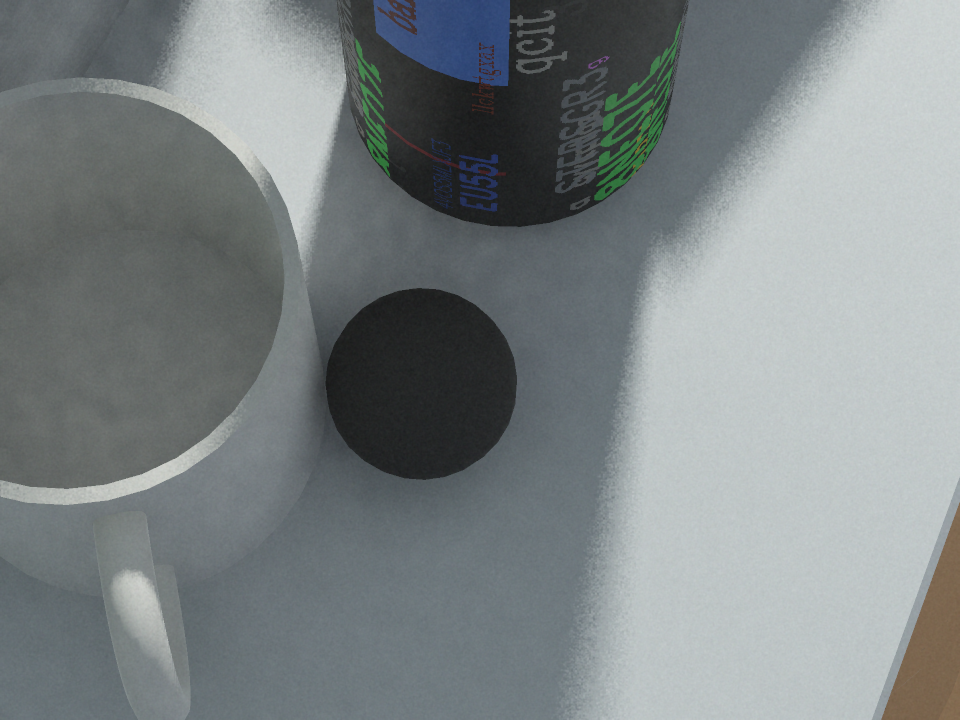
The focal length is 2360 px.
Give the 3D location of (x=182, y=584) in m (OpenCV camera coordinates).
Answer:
(-0.062, 0.047, 0.496)

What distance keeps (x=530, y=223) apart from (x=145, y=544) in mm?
127

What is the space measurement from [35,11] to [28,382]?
7.9cm

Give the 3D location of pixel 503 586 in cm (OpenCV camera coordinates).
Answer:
(0.5, 4.8, 49.9)

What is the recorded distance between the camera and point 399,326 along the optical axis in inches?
18.75

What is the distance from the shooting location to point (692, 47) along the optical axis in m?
0.54

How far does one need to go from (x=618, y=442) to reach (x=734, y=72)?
3.62 inches

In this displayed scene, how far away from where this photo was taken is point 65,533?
0.45 metres

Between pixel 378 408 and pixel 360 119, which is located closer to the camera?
pixel 378 408

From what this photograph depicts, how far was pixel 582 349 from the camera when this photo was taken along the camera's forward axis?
51.5 cm

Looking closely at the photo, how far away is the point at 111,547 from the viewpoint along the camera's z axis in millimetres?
432

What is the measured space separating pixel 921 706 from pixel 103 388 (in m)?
0.93

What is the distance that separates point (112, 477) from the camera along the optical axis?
1.647ft

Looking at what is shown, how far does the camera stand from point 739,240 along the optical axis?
1.717 ft

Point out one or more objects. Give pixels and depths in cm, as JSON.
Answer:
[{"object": "ball", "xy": [421, 383], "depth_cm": 47.2}]

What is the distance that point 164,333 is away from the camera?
20.17 inches

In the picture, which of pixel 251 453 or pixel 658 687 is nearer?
pixel 251 453
